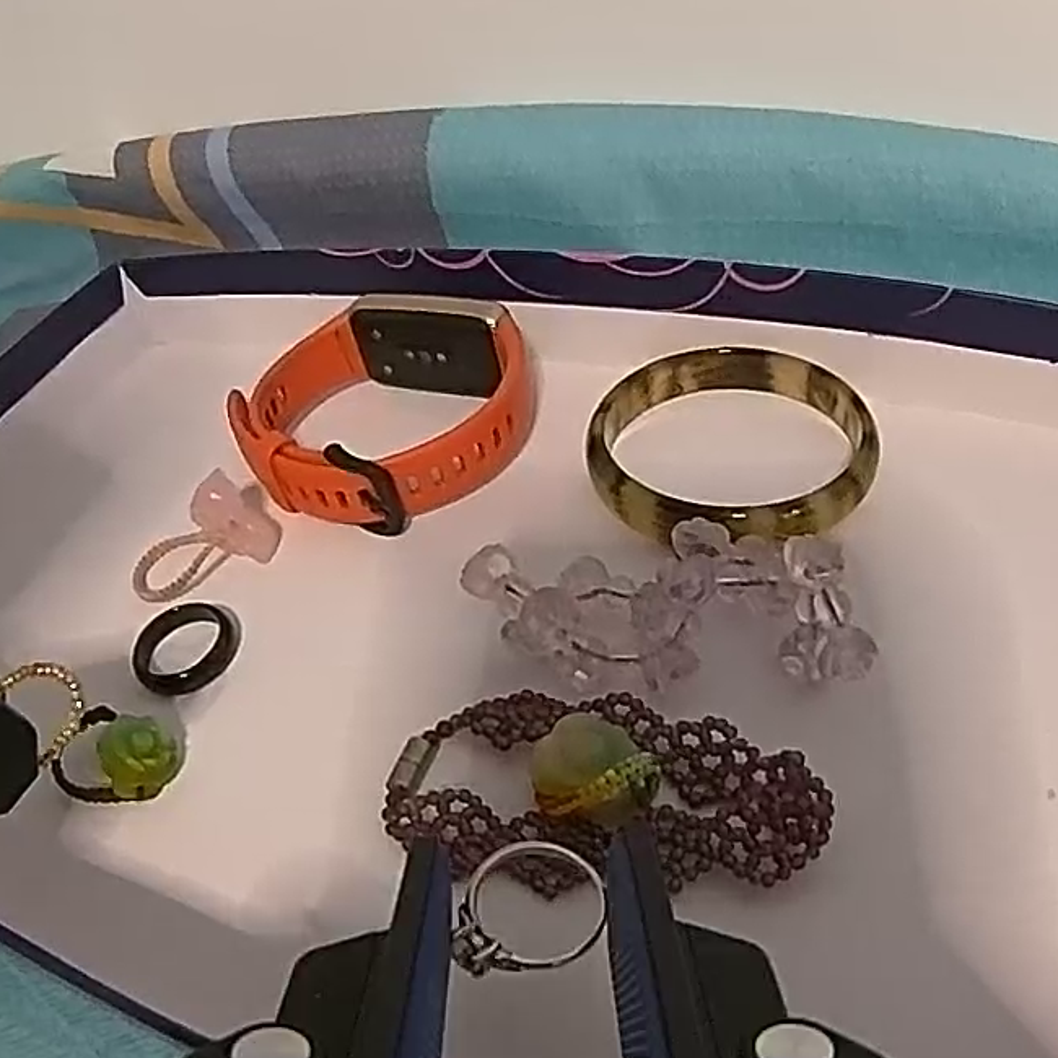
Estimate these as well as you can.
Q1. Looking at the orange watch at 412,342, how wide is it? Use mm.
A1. 67

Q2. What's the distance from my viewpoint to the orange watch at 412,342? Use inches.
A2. 9.2

